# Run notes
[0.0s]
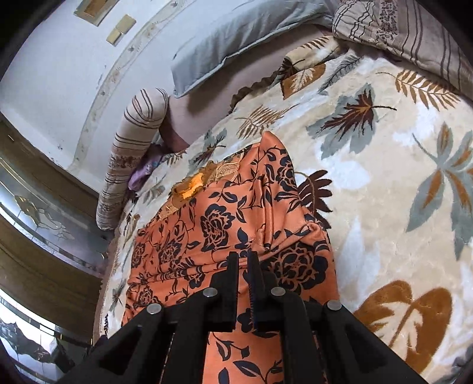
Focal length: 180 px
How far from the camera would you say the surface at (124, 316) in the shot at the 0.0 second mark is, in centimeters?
About 33.1 cm
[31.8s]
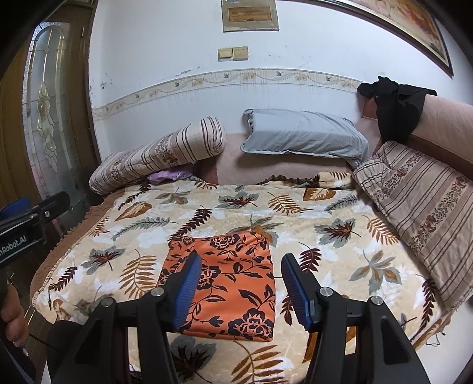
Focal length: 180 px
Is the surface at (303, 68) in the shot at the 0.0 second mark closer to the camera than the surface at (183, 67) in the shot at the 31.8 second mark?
Yes
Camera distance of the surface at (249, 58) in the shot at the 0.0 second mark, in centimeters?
About 41.5 cm
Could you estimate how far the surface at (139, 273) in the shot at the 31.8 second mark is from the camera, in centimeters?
About 40.2 cm
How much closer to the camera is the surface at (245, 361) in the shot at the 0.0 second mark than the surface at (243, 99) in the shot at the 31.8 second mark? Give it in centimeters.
77.9 cm
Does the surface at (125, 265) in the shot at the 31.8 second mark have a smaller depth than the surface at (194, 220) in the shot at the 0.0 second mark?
No
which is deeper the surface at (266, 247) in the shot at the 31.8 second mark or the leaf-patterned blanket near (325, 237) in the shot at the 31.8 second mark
The leaf-patterned blanket near (325, 237) in the shot at the 31.8 second mark
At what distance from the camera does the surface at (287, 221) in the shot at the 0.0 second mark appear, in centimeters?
About 19.8 cm
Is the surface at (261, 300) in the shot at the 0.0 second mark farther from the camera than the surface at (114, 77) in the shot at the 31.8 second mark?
No
